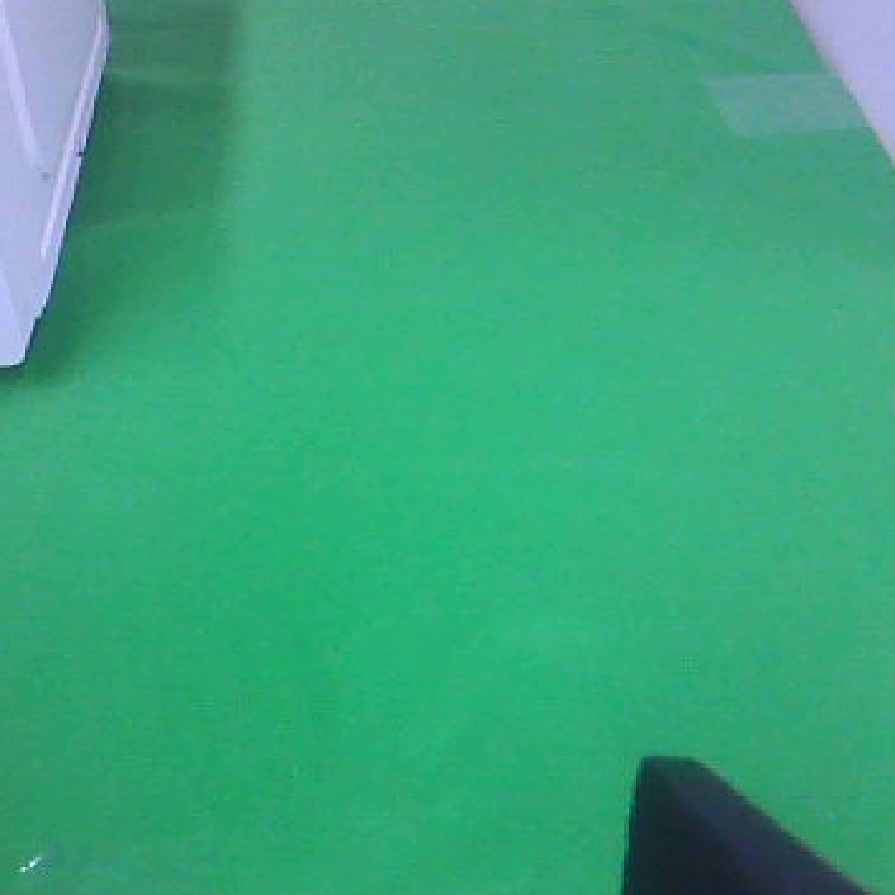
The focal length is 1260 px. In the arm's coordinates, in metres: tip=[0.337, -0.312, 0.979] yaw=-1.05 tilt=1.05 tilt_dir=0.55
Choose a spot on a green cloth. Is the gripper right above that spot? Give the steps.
Green cloth: pixel (518, 452)
Going straight down, the gripper lands: below the picture
Error right in the picture ≈ 0.074 m
Error up in the picture ≈ 0.275 m
Picture right, in the arm's axes = (cos(yaw), sin(yaw)) = (cos(-1.05), sin(-1.05)) = (0.498, -0.867)
Picture up, in the arm's axes = (-sin(yaw), cos(yaw)) = (0.867, 0.498)
Move = error right × picture right + error up × picture up = 0.074 × (0.498, -0.867) + 0.275 × (0.867, 0.498) = (0.275, 0.073) m
New position = tip + move = (0.337, -0.312) + (0.275, 0.073) = (0.612, -0.239) m
Distance to move = √(0.275² + 0.073²) = 0.285 m
Lined up (within 0.02 m)? 0.285 ≥ 0.02, so no
